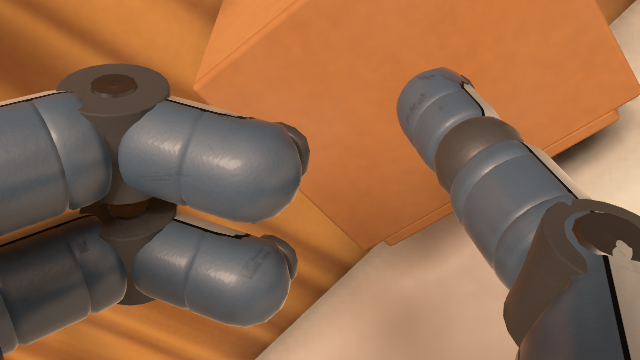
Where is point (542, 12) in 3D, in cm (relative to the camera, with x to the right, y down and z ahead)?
(6.9, -5.2, 18.0)

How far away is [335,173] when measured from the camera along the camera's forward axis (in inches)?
8.55

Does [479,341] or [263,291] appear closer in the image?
[263,291]

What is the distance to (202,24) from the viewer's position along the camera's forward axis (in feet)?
0.914

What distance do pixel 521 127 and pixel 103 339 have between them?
0.346 metres

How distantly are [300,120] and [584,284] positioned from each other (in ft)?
0.453

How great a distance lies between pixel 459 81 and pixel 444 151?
0.021 meters

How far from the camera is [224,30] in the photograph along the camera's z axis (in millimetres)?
219

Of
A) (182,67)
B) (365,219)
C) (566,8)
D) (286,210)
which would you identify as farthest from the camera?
(286,210)

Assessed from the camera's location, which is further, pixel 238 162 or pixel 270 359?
pixel 270 359

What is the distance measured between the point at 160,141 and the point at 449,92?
0.065 meters

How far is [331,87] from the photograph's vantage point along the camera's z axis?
0.195 m

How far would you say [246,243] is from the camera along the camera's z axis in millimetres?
95

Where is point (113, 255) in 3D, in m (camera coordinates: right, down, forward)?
(-0.033, 0.012, 0.093)

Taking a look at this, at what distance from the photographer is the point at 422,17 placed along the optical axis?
0.180m

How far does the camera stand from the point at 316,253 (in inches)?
14.67

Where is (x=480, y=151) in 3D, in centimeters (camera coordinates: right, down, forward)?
(2.9, -0.5, 10.4)

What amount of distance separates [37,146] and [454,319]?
0.233 m

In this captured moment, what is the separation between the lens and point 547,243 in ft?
0.271

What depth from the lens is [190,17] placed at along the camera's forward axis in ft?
0.907

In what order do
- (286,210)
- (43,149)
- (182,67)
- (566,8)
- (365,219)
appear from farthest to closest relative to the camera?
1. (286,210)
2. (182,67)
3. (365,219)
4. (566,8)
5. (43,149)

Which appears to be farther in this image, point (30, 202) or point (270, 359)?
point (270, 359)

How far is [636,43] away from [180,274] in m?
0.246
